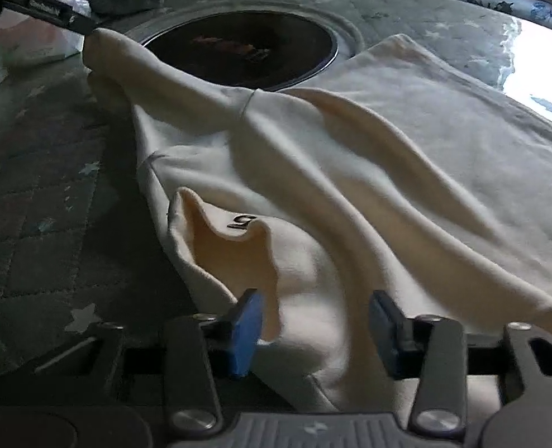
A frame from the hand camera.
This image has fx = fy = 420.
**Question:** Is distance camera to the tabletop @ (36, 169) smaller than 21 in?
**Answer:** Yes

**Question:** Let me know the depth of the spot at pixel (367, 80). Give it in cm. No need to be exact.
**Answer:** 33 cm

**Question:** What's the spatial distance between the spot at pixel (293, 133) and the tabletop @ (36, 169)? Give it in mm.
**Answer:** 204 mm

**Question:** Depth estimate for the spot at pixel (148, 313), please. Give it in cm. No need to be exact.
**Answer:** 20 cm

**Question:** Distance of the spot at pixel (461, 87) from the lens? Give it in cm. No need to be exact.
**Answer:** 32 cm

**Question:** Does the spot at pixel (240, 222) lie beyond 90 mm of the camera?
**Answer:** Yes

